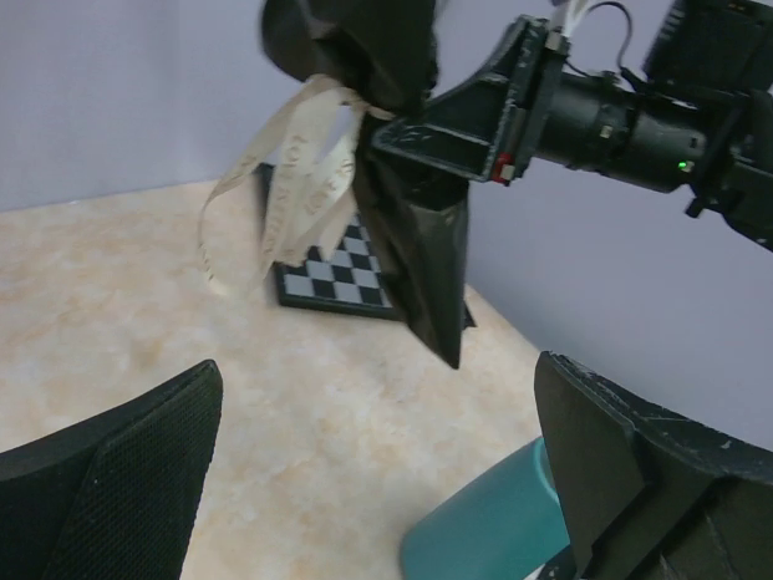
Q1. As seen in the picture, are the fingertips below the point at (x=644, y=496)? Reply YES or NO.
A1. NO.

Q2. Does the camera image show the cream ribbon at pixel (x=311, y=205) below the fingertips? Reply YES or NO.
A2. NO.

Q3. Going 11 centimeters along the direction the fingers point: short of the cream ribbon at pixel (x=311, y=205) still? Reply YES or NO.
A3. YES.

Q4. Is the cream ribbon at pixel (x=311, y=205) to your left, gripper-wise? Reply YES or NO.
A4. YES.

